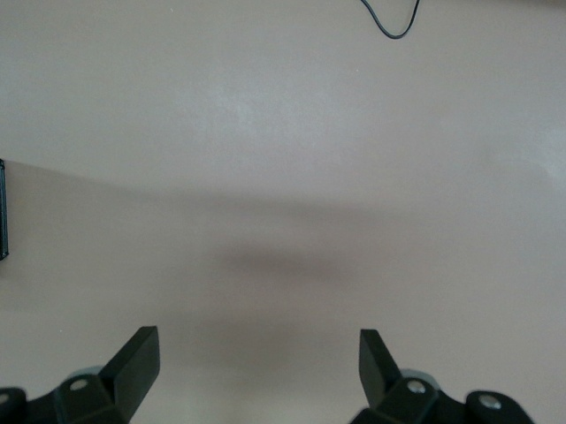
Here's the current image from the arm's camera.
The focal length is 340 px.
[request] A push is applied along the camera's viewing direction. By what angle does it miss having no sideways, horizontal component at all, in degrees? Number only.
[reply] 10
